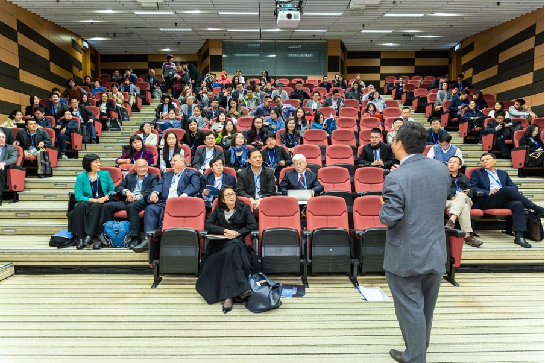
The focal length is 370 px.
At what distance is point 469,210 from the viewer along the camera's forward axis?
12.8 ft

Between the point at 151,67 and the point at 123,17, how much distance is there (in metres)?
4.56

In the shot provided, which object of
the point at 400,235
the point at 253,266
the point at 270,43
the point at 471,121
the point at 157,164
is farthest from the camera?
the point at 270,43

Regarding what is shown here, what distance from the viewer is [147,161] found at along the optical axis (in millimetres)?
4926

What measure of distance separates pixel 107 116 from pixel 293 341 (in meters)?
7.02

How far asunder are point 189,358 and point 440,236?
1592 millimetres

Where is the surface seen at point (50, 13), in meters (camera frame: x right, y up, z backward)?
(-5.63, 4.26, -9.43)

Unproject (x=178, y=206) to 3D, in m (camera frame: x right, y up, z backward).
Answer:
(-0.93, -0.25, -3.70)

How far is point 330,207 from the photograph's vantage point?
3.67 metres

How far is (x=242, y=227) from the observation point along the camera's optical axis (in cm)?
350

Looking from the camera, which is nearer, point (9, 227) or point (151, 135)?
point (9, 227)

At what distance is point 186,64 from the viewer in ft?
32.3

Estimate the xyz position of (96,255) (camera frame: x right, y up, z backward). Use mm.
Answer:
(-1746, -740, -3689)

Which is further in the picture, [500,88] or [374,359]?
[500,88]

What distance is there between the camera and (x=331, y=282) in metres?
3.44

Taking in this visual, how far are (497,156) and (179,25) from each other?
29.3 ft

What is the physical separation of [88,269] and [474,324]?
3.40 metres

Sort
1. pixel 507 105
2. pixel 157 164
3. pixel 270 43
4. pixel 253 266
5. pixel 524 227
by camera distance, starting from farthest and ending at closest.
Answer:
1. pixel 270 43
2. pixel 507 105
3. pixel 157 164
4. pixel 524 227
5. pixel 253 266

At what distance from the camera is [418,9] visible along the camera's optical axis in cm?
932

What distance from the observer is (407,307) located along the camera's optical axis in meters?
1.91

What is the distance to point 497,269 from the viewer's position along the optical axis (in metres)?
3.65

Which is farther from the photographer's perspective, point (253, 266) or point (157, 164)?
point (157, 164)

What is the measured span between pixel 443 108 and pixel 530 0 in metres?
3.08
